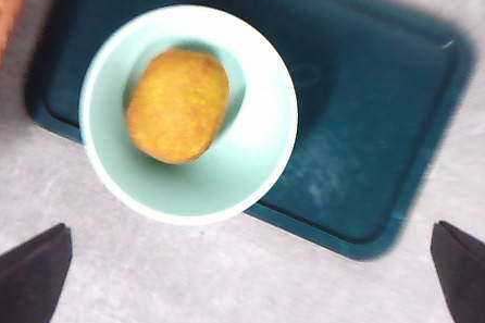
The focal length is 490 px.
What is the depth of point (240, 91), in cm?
31.2
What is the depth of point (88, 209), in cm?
33.7
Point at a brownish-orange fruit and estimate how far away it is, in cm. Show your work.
Position in the image: (175, 111)
Edge pixels: (157, 158), (200, 52)
Apparent span = √((200 − 157)² + (158 − 52)²) = 114 px
Real span ≈ 6.7 cm
Depth = focal length × real span / apparent span = 490 × 6.7 / 114 = 28.8 cm
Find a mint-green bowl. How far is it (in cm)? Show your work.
Position in the image: (210, 189)
Edge pixels: (110, 37), (265, 192)
Apparent span = √((265 − 110)² + (192 − 37)²) = 219 px
Real span ≈ 12.2 cm
Depth = focal length × real span / apparent span = 490 × 12.2 / 219 = 27.3 cm
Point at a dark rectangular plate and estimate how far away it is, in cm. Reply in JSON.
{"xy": [378, 67], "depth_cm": 31.6}
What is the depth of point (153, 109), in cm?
28.2
